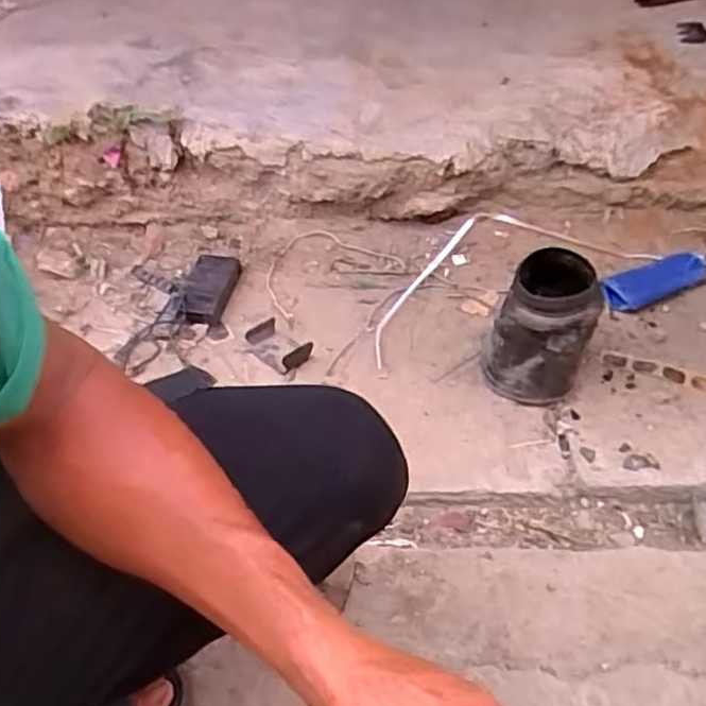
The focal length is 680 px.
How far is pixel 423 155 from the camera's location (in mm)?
1230

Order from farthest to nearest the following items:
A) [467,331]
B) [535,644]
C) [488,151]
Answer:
[488,151] > [467,331] > [535,644]

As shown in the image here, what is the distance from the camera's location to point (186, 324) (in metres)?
1.090

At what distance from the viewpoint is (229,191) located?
1.304 meters

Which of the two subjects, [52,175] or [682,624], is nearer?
[682,624]

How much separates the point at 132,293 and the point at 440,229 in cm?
57.6

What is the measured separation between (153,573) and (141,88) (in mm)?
1183

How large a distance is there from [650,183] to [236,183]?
76.5cm

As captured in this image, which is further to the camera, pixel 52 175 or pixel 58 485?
pixel 52 175

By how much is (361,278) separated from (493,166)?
320 millimetres

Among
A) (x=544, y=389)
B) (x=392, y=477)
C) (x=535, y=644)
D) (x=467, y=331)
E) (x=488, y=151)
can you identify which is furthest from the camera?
(x=488, y=151)

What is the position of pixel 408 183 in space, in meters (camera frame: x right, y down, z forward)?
(0.096, -0.297, 1.255)

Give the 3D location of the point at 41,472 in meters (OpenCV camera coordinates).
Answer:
(-0.175, 0.067, 0.371)

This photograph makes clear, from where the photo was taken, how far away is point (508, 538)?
2.734 ft

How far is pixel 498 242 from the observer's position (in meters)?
1.306

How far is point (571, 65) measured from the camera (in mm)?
1386

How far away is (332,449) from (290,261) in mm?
849

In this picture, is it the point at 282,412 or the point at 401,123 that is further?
the point at 401,123

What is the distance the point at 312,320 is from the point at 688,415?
57.0 cm

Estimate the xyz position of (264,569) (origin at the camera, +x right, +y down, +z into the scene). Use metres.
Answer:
(-0.046, 0.113, 0.344)

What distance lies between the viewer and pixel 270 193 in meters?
1.291

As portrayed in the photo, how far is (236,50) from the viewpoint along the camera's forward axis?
4.736ft

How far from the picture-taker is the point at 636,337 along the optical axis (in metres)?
1.087
